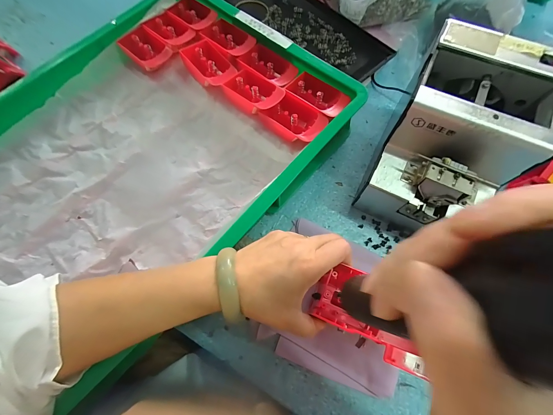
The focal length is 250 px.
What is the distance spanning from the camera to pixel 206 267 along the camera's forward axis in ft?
0.706

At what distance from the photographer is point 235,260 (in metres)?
0.221

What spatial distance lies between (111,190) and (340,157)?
12.34 inches

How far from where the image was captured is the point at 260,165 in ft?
1.085

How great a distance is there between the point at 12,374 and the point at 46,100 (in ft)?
1.179

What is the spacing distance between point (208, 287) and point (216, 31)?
37.4 cm

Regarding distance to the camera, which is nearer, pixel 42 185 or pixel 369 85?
pixel 42 185

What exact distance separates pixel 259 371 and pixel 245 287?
14.4cm

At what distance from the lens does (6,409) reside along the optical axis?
0.169m

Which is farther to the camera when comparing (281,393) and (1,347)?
(281,393)

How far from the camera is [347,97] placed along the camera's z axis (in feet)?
1.060

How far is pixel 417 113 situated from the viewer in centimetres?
24.0

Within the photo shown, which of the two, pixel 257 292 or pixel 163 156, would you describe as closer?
pixel 257 292

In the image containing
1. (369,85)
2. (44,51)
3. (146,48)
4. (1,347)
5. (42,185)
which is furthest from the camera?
(44,51)

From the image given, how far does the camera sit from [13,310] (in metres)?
0.175

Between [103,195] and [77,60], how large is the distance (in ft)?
0.688

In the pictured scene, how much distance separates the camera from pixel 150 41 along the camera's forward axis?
0.378m

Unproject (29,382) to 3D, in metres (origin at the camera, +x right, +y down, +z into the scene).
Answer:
(-0.168, 0.119, 0.173)

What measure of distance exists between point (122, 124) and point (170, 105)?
7.1cm

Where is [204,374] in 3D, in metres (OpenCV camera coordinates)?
(-0.100, 0.231, 0.351)

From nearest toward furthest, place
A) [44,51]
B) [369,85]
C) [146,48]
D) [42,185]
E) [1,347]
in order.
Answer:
[1,347]
[42,185]
[146,48]
[369,85]
[44,51]

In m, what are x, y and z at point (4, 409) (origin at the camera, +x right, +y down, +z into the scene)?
(-0.180, 0.134, 0.168)

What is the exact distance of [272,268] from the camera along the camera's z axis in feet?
0.700
